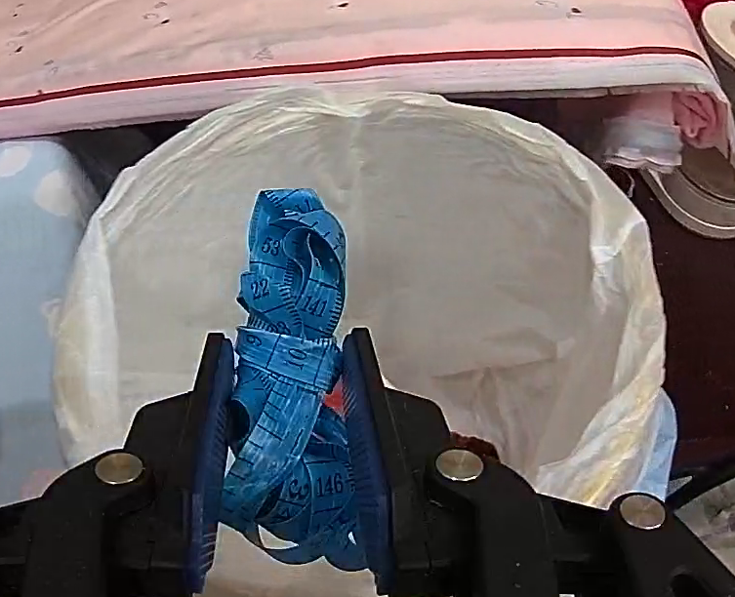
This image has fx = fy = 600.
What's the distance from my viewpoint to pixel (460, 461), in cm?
8.2 centimeters or so.

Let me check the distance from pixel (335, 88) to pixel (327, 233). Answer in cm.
Roughly 20.2 centimeters.

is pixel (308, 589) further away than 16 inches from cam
nope

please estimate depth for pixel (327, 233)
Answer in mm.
Its depth is about 130 millimeters.

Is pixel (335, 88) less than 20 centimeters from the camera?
nope

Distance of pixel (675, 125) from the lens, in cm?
Depth: 33.2 centimeters.

